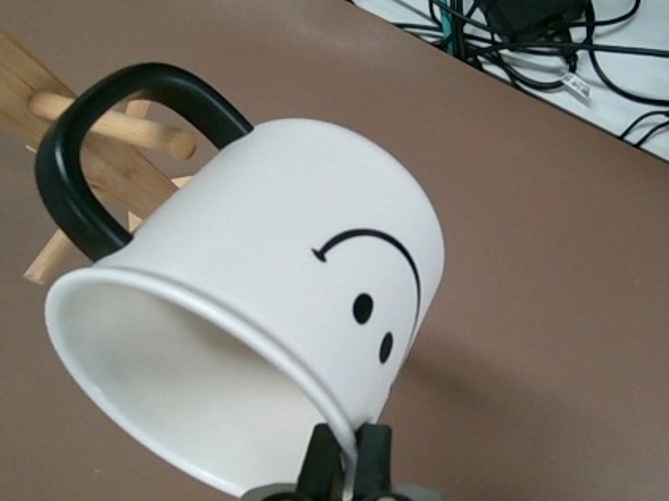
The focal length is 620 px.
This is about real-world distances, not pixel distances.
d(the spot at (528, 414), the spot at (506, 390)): 25 millimetres
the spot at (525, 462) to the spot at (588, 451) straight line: 52 millimetres
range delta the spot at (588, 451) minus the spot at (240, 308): 334 millimetres
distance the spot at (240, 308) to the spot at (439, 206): 412 millimetres
